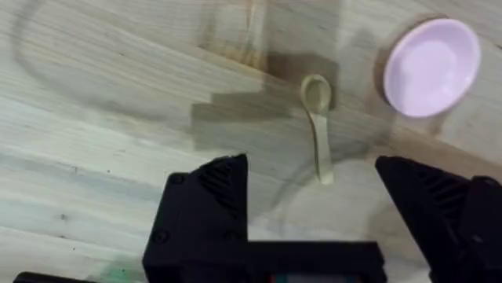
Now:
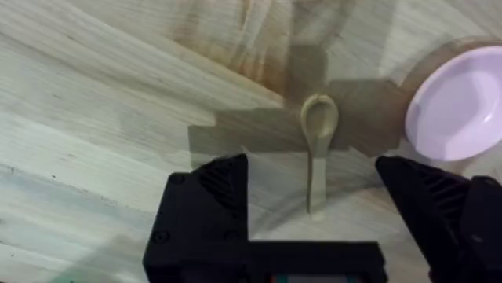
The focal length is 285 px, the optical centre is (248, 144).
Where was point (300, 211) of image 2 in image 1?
[311, 179]
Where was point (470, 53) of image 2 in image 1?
[423, 26]
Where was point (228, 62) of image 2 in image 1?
[240, 58]
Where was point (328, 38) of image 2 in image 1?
[313, 30]
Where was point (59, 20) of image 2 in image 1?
[113, 42]
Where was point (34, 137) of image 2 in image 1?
[93, 138]
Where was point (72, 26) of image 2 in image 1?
[122, 45]
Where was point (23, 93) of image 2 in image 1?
[85, 102]
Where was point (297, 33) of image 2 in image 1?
[289, 29]
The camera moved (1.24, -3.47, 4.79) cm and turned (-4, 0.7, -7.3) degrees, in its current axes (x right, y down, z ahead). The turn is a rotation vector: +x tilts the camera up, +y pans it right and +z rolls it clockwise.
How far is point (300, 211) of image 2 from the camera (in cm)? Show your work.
In image 1: (311, 179)
Lens distortion: small
With the camera's turn undone = (311, 179) rotated by (4, -0.7, 7.3) degrees = (303, 166)
Parallax in y = 166 - 211 = -45 px
Pixels from centre = 166 - 144 = 22 px
Depth = (focal length * move down - pixels from centre * move ahead) / parallax = (285 * (-3.47) - 22 * 4.79) / (-45) = (-988.95 - 105.38) / (-45) = -1094.33 / (-45) = 24.3 cm
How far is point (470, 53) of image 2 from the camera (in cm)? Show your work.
In image 1: (423, 26)
Lens distortion: small
With the camera's turn undone = (423, 26) rotated by (4, -0.7, 7.3) degrees = (438, 27)
Parallax in x = 438 - 470 = -32 px
Pixels from centre = 438 - 248 = 190 px
Depth = (focal length * move right - pixels from centre * move ahead) / parallax = (285 * 1.24 - 190 * 4.79) / (-32) = (353.4 - 910.1) / (-32) = -556.7 / (-32) = 17.4 cm
